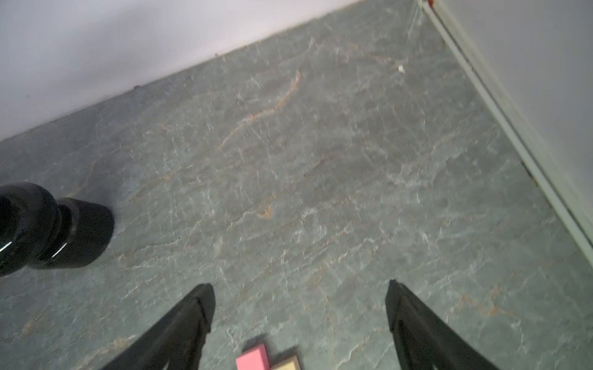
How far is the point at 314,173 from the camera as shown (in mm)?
285

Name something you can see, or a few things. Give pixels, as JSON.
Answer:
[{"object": "pink block", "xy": [253, 360]}, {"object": "tan block", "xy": [287, 365]}]

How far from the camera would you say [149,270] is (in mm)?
288

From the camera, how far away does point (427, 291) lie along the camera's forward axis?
0.723ft

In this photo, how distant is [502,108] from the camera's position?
304mm

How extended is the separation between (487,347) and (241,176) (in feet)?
1.058

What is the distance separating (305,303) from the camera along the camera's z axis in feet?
0.784

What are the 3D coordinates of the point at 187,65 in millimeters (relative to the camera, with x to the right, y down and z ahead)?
(-208, -205, 396)

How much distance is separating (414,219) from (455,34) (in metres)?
0.322

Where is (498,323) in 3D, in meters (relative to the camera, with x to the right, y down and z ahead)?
(0.196, 0.130, 0.201)

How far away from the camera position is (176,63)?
390 millimetres

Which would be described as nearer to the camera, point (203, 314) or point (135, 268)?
point (203, 314)

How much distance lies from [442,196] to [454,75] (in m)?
0.170

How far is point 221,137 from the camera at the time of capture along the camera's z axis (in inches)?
13.21

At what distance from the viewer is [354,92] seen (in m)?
0.313

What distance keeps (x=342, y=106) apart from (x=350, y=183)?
113mm

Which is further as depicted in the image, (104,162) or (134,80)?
(134,80)

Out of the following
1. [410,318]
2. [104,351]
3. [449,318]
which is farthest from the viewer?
[104,351]
